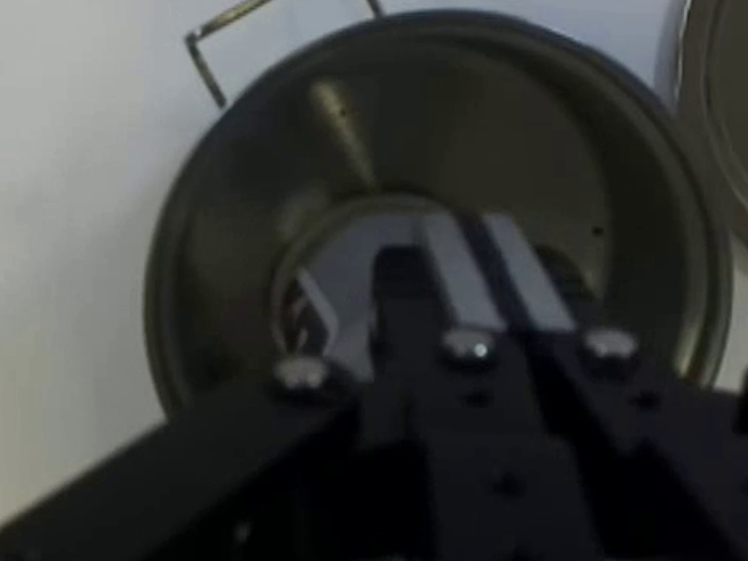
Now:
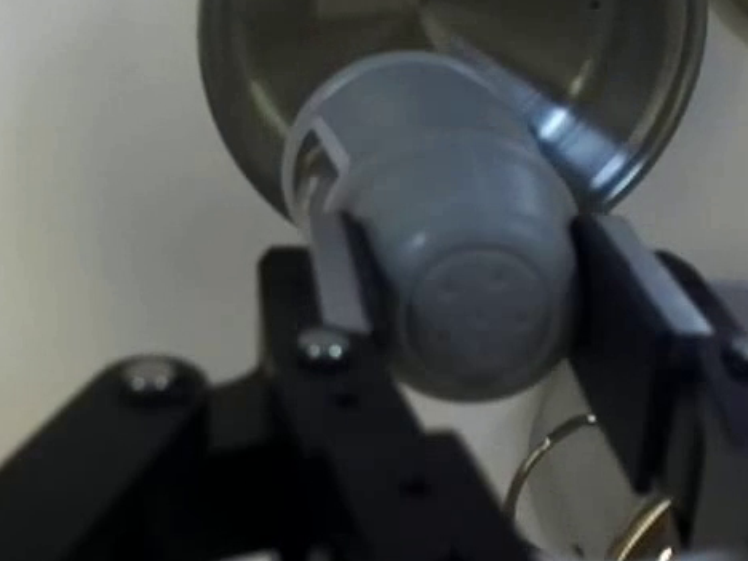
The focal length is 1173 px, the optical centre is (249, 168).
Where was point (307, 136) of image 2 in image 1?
hidden
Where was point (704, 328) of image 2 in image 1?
on the gripper
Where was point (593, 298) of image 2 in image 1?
on the gripper
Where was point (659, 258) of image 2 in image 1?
moved
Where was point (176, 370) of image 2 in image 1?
on the gripper
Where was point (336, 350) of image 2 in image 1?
on the gripper
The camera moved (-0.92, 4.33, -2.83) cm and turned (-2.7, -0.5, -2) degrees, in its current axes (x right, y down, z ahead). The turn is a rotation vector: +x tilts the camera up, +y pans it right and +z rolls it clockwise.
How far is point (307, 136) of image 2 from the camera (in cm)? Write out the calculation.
In image 1: hidden, so can't triangulate
Estimated depth ~ 19.9 cm
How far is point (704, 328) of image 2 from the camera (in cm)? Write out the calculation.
In image 1: it moves with the camera, so can't triangulate
Estimated depth ~ 13.6 cm
